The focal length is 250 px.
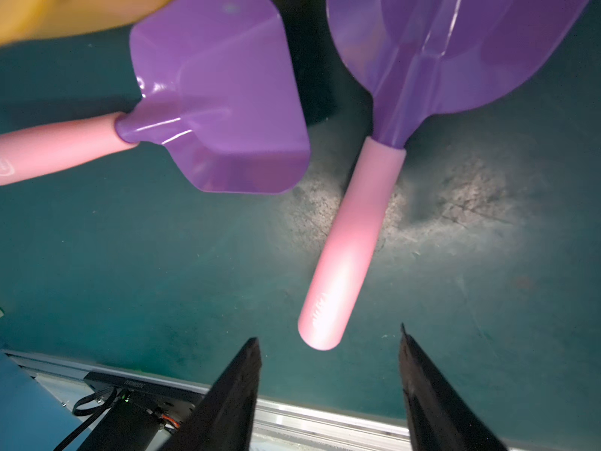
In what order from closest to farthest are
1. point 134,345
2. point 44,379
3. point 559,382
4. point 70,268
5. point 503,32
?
point 503,32 < point 559,382 < point 70,268 < point 134,345 < point 44,379

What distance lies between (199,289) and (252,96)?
0.487 feet

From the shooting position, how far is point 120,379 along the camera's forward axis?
350 millimetres

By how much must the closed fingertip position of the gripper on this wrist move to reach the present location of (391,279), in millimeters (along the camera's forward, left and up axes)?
(44, -42, 18)

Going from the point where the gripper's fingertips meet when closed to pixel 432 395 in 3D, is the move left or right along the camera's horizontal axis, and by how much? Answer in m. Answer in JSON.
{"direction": "right", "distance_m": 0.026}

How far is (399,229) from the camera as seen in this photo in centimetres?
12.4

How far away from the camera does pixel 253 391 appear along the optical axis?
0.303 feet

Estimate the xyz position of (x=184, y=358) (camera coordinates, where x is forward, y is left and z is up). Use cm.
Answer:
(27.1, 11.4, -12.3)

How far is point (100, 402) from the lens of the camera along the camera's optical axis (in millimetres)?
394

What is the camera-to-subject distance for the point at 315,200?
0.13 metres

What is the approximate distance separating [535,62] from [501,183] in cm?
4.3

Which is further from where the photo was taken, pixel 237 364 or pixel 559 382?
pixel 559 382

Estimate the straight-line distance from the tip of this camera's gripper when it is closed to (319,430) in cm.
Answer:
21.4

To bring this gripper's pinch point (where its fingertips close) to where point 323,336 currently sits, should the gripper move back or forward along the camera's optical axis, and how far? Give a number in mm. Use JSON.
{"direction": "forward", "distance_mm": 29}

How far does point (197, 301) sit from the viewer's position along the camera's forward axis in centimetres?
21.3

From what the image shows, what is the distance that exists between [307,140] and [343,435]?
26.2 centimetres

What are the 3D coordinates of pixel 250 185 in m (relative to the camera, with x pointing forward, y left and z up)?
(0.119, 0.022, 0.018)

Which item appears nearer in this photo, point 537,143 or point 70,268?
point 537,143

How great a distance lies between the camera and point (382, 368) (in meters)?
0.18

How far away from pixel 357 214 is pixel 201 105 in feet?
0.27

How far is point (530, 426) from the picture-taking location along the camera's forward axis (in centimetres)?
16.2

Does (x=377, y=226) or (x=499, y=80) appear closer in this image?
(x=499, y=80)

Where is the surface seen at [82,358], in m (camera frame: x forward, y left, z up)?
(0.368, 0.281, -0.161)

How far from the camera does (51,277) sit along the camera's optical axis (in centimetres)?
27.2

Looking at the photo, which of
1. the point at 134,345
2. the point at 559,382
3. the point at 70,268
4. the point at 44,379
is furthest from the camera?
the point at 44,379

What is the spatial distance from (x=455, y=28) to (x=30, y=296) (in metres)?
0.44

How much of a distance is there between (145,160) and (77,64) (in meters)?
0.05
